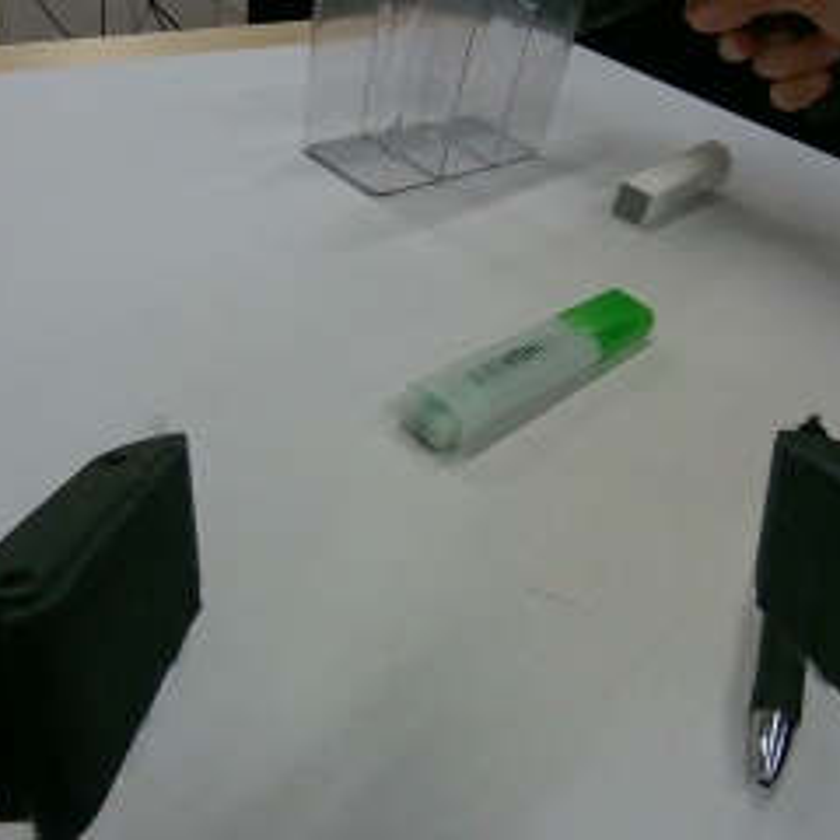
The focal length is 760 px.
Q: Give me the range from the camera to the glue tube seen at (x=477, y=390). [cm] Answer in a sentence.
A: The glue tube seen at (x=477, y=390) sits 23.7cm from the camera.
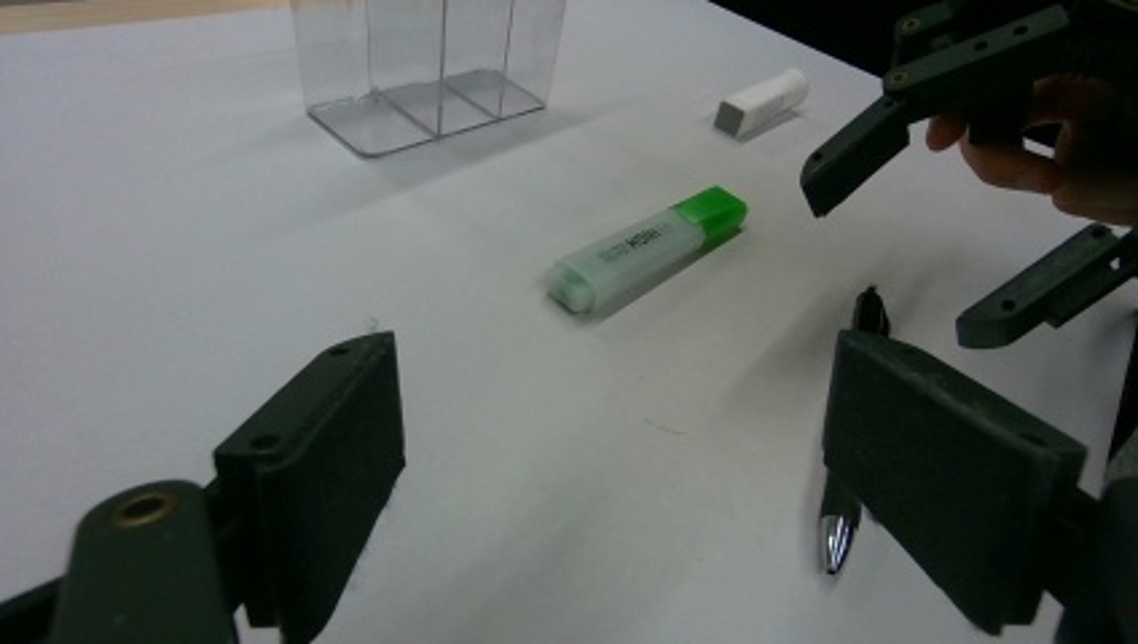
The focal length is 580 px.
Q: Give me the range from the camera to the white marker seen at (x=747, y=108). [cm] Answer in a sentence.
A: The white marker seen at (x=747, y=108) sits 35.7cm from the camera.
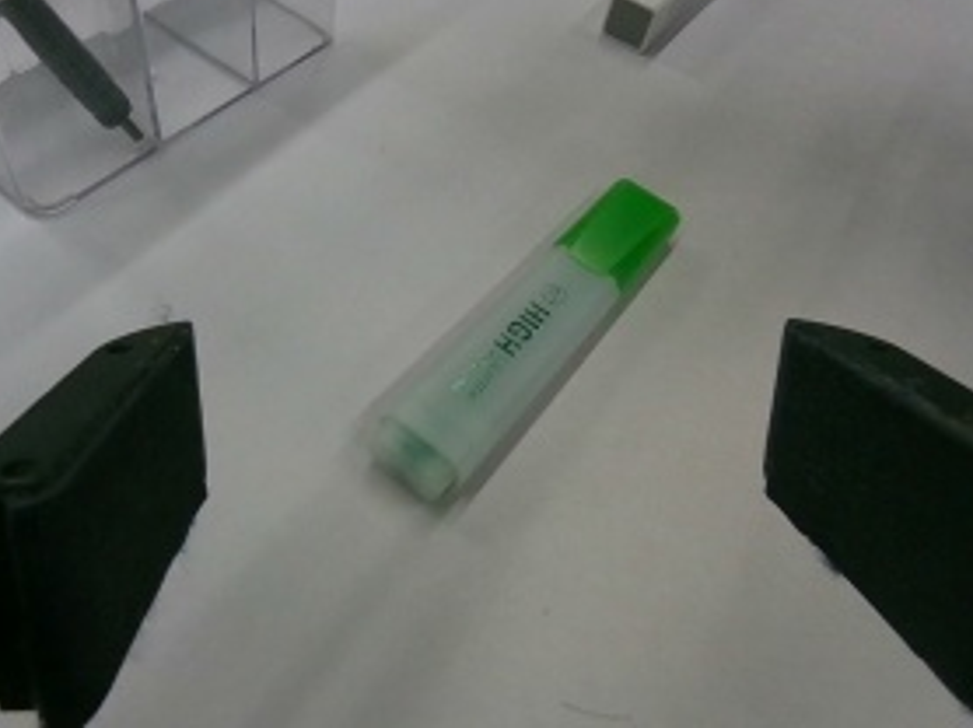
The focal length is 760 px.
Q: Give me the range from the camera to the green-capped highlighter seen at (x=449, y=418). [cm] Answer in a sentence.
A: The green-capped highlighter seen at (x=449, y=418) sits 17.6cm from the camera.
